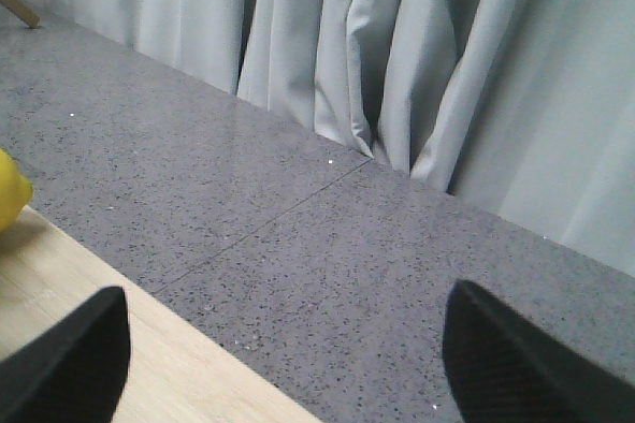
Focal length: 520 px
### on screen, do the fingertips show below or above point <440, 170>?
In the photo, the fingertips are below point <440, 170>.

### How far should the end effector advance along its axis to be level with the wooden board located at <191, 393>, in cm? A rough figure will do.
I'd say 11 cm.

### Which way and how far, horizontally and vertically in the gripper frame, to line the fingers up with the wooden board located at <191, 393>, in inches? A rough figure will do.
It's 2 in left and 5 in down.

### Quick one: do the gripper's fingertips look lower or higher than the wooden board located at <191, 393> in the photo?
The gripper's fingertips are higher in the photo.

